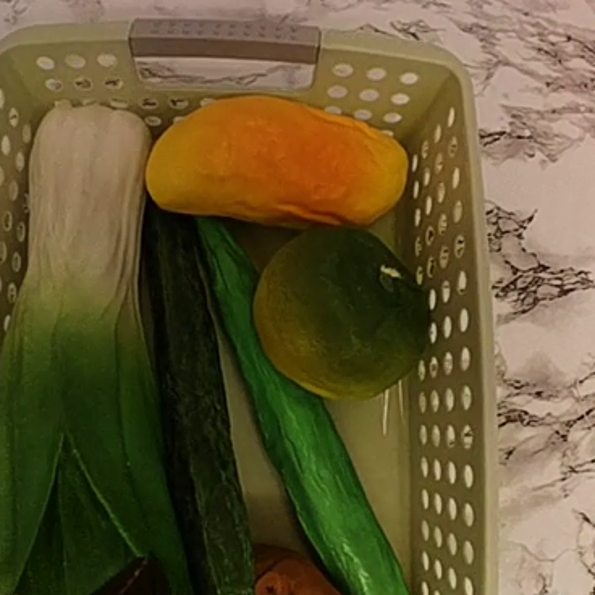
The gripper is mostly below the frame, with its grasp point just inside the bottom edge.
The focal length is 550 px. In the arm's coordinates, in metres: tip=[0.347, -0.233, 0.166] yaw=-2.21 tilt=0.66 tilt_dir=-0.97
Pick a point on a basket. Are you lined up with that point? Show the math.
Basket: pixel (421, 442)
Where the gripper would land if lowered vertically: (305, 495)
Gap right in the picture ≈ 0.054 m
Gap up in the picture ≈ 0.021 m
Picture right, in the arm's axes = (cos(yaw), sin(yaw)) = (cos(-2.21), sin(-2.21)) = (-0.597, -0.803)
Picture up, in the arm's axes = (-sin(yaw), cos(yaw)) = (0.803, -0.597)
Move = gap right × picture right + gap up × picture up = 0.054 × (-0.597, -0.803) + 0.021 × (0.803, -0.597) = (-0.015, -0.056) m
New position = tip + move = (0.347, -0.233) + (-0.015, -0.056) = (0.332, -0.289) m
Distance to move = √((-0.015)² + (-0.056)²) = 0.058 m
Lined up (within 0.02 m)? 0.058 ≥ 0.02, so no
